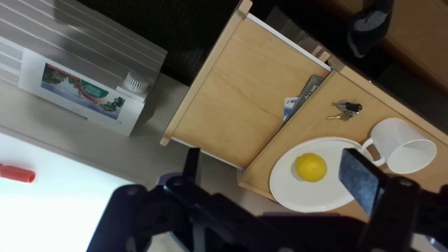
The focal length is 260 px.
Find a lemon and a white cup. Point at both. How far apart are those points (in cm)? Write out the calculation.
Lemon: pixel (310, 167), depth ≈ 61.1 cm
White cup: pixel (396, 143), depth ≈ 53.8 cm
Difference in the image plane ≈ 16.5 cm
Depth difference = 61.1 - 53.8 = 7.3 cm
Distance = √(difference in the image plane² + depth difference²) = √(16.5² + 7.3²) = 18.0 cm
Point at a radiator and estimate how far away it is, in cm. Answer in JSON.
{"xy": [87, 88], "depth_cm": 68.1}
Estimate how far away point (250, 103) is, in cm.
60.8
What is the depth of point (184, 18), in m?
1.16
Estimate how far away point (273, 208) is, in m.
0.82
